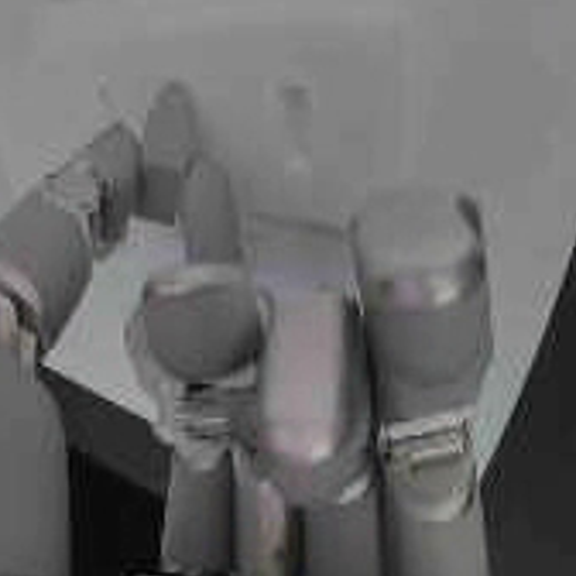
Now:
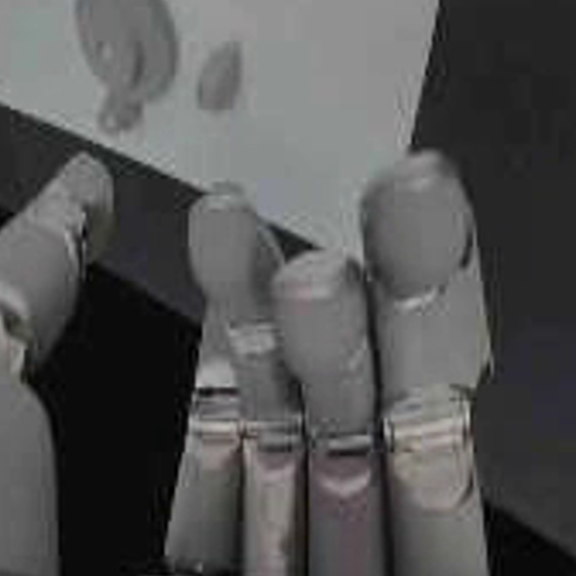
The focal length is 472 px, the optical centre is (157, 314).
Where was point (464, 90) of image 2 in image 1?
[544, 428]
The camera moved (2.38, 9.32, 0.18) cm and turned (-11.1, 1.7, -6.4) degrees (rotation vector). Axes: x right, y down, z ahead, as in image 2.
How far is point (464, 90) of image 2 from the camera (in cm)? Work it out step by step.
Same point in image 1: (544, 428)
Lens distortion: too large to triangulate
Estimated depth ≈ 15.4 cm
